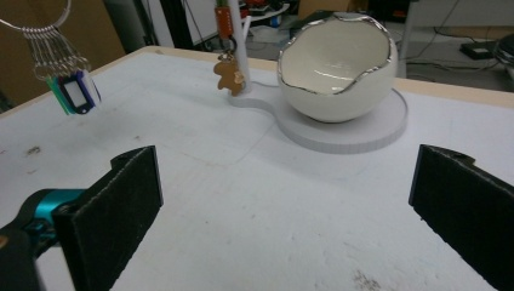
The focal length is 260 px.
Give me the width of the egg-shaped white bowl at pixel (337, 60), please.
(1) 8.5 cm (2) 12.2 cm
2
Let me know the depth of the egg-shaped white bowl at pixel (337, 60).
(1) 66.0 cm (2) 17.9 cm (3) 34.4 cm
3
